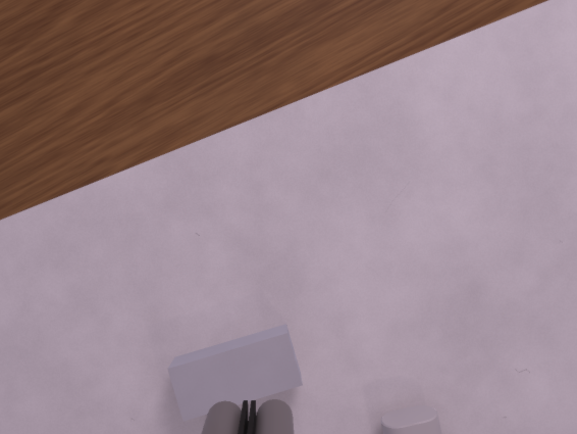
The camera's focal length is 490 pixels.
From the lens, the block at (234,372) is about 0.249 meters away.
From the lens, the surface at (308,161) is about 0.265 meters away.
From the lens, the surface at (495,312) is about 0.270 meters away.
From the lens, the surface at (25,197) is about 0.261 meters away.
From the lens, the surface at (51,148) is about 0.261 meters away.
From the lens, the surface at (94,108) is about 0.261 meters away.
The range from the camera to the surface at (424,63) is 0.265 meters.
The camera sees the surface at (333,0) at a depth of 0.262 meters.
